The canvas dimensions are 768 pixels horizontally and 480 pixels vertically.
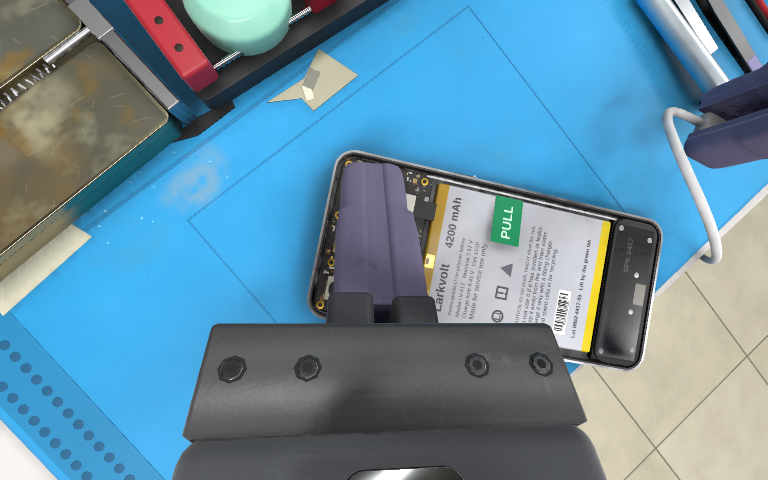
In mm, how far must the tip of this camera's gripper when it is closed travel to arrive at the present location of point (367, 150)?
43

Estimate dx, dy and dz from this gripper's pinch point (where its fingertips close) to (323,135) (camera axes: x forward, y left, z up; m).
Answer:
(0.035, 0.023, 0.027)

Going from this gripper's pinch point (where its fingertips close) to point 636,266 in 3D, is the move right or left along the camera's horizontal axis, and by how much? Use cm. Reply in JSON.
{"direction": "right", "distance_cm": 12.7}

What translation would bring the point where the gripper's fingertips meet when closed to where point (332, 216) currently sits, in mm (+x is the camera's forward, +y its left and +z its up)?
(30, 18, -11)

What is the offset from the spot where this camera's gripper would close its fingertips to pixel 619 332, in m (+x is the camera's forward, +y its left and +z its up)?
(0.044, -0.118, -0.066)

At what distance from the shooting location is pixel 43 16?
0.136 metres

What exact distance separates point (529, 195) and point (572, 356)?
81mm

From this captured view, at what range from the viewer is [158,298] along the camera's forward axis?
15.3 centimetres

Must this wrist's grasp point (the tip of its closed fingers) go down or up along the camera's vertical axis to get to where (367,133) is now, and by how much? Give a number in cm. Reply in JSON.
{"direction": "up", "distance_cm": 2.8}

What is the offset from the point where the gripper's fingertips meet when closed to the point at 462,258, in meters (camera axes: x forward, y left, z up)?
(0.035, -0.040, -0.030)

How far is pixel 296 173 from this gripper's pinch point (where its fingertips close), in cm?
4.9

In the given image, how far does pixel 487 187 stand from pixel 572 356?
9.2cm

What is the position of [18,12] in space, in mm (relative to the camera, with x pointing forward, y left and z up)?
(135, 137, 86)

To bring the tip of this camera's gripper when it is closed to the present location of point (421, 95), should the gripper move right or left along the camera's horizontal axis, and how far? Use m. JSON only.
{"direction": "right", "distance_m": 0.022}

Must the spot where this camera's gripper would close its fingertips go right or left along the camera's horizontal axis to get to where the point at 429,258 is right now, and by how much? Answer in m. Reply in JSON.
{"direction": "right", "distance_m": 0.025}

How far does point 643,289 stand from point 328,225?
0.508 ft

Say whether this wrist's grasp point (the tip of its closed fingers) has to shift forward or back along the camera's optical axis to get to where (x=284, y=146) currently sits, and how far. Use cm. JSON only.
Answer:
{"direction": "forward", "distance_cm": 3.3}

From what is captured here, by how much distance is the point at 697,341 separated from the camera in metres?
1.071

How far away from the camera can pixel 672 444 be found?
1.052m

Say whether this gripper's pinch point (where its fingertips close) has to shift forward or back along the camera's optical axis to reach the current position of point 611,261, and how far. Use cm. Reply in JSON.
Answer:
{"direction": "forward", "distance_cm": 4.5}
